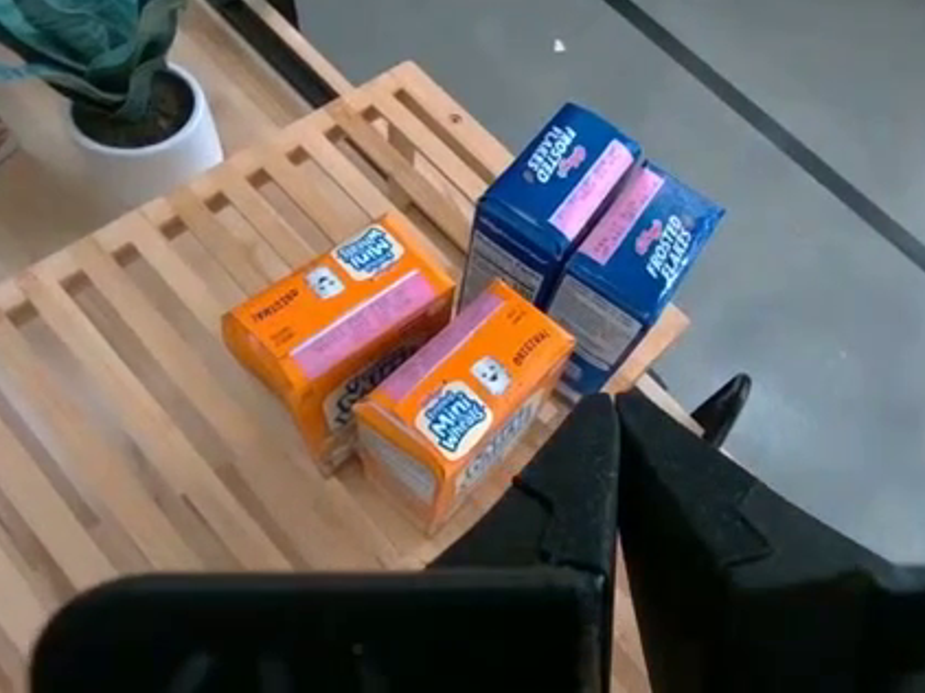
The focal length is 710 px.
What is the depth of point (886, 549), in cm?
146.4
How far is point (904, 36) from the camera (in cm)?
226.8
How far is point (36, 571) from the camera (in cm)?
30.4
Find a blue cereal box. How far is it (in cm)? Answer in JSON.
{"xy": [546, 198], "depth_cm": 29.0}
